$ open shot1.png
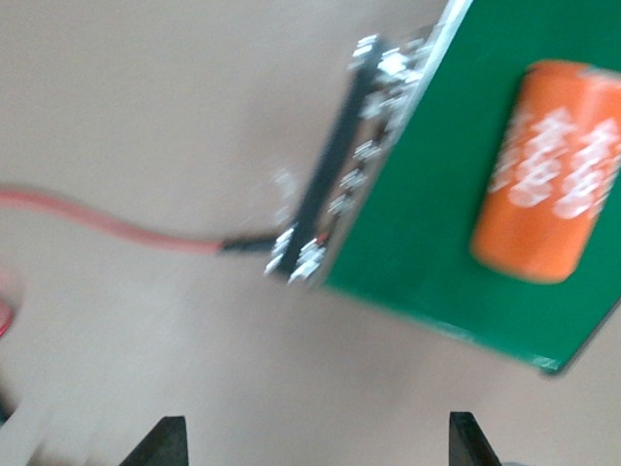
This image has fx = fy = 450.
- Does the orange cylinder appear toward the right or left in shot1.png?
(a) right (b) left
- a
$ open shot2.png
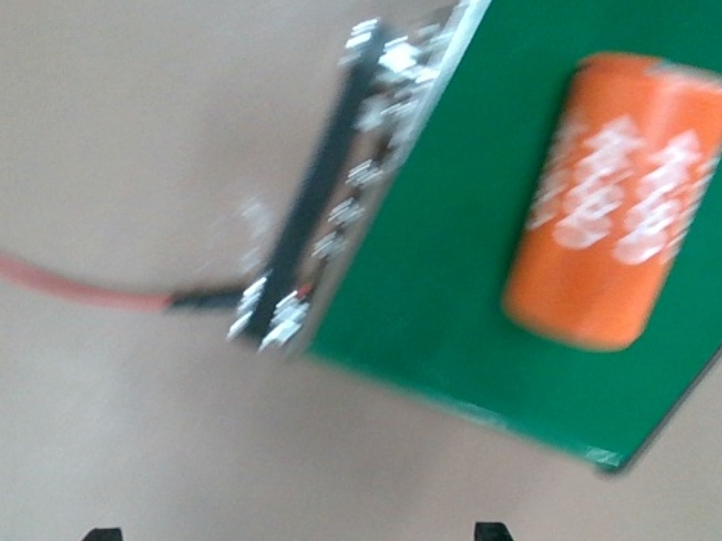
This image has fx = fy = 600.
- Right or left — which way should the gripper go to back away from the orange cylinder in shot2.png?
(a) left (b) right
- a
